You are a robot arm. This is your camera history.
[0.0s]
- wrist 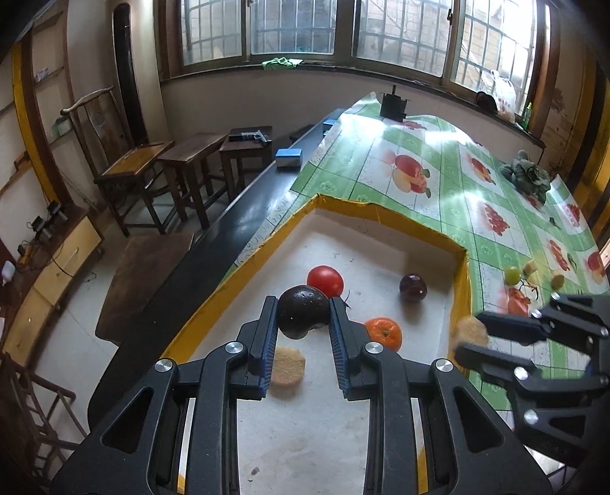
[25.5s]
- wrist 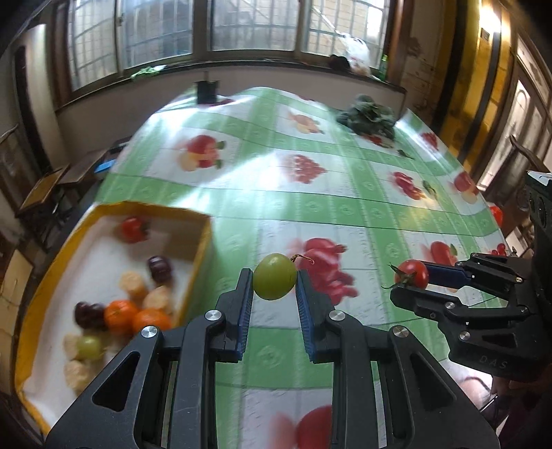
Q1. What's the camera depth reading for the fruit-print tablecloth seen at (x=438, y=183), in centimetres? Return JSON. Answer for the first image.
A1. {"answer_cm": 35.5}

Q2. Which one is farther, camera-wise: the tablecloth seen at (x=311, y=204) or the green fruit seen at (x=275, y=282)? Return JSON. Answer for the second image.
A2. {"answer": "tablecloth"}

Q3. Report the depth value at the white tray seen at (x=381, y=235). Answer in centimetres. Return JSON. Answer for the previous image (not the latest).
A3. {"answer_cm": 25.3}

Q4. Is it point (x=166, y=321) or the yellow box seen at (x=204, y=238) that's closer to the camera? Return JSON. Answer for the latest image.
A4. {"answer": "point (x=166, y=321)"}

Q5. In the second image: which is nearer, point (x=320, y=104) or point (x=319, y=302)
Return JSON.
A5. {"answer": "point (x=319, y=302)"}

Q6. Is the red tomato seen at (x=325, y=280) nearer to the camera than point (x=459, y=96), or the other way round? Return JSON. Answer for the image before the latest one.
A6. {"answer": "red tomato seen at (x=325, y=280)"}

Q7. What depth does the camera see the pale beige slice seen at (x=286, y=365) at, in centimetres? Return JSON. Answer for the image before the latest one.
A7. {"answer_cm": 15.2}

